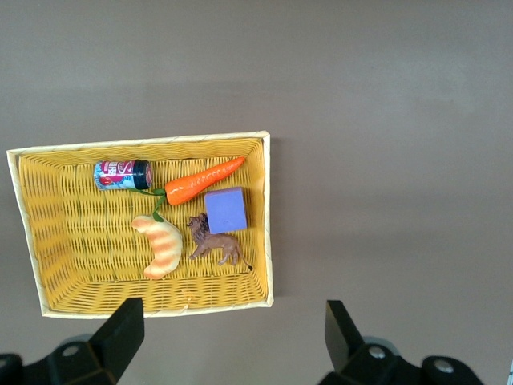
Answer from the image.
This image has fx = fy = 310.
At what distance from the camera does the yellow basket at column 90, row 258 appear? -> roughly 55.7 cm
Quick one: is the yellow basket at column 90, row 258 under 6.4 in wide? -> no
